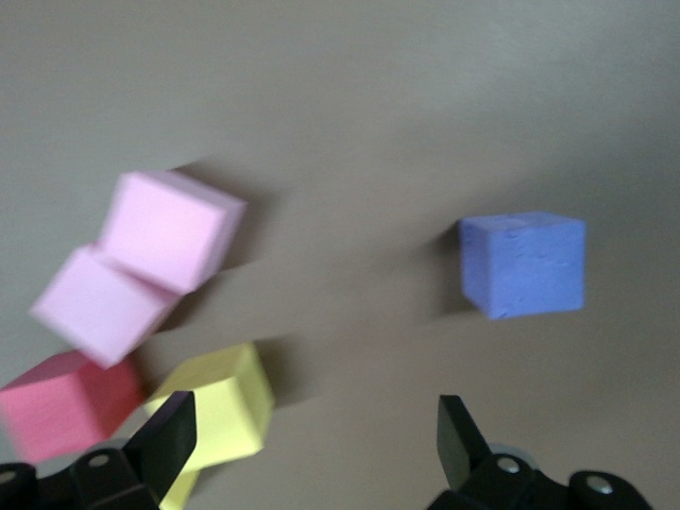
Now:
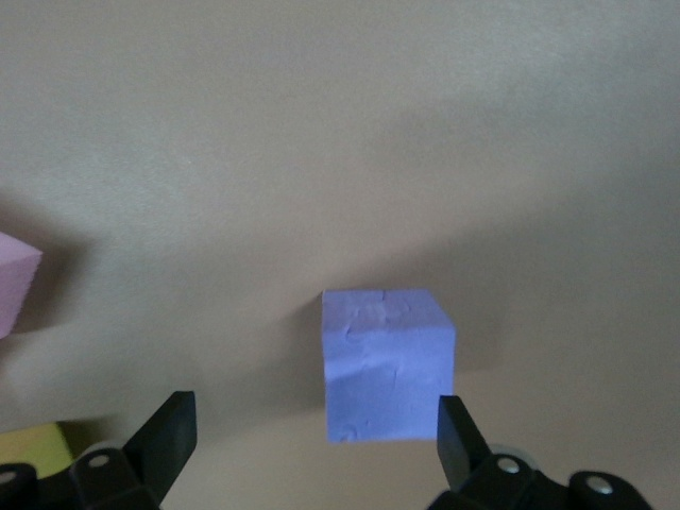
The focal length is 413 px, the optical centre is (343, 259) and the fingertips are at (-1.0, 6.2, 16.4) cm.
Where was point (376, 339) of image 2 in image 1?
[527, 234]
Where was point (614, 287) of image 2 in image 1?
out of view
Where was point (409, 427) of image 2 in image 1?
[552, 302]
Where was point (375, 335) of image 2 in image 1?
[526, 231]
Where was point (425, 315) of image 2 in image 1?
[554, 219]
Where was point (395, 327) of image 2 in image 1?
[540, 226]
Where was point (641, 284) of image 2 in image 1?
out of view
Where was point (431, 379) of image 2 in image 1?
[568, 263]
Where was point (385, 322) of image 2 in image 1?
[528, 225]
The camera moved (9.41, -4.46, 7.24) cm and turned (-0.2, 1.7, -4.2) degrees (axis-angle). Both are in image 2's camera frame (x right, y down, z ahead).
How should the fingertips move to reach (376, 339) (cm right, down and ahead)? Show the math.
Match in image 1: (527, 234)
Lens distortion: small
Without the rotation = (527, 234) rotated by (0.2, -1.7, 4.2) degrees = (514, 246)
Disparity in x = 514 - 376 = 138 px
Pixels from centre = 514 - 343 = 171 px
Depth = (focal length * move right - pixels from centre * move ahead) / disparity = (413 * 9.41 - 171 * 7.24) / 138 = (3886.33 - 1238.04) / 138 = 2648.29 / 138 = 19.2 cm
Right of the camera = (x - centre x) * depth / focal length = (376 - 343) * 19.2 / 413 = 1.5 cm
Down from the camera = (y - centre y) * depth / focal length = (339 - 259) * 19.2 / 413 = 3.7 cm
Offset = (right, down, depth) - fingertips = (1.5, 3.7, 19.2) - (-1.0, 6.2, 16.4) = (2.5, -2.5, 2.8) cm
If I closed now, would that point be between the fingertips? no
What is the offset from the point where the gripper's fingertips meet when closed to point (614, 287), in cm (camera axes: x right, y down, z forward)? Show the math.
Match in image 1: out of view, so can't triangulate
Depth ≈ 24.4 cm
Right of the camera ≈ 16.2 cm
Down from the camera ≈ 1.7 cm
Offset = (right, down, depth) - fingertips = (16.2, 1.7, 24.4) - (-1.0, 6.2, 16.4) = (17.2, -4.5, 8.0) cm
If I closed now, would that point be between the fingertips? no
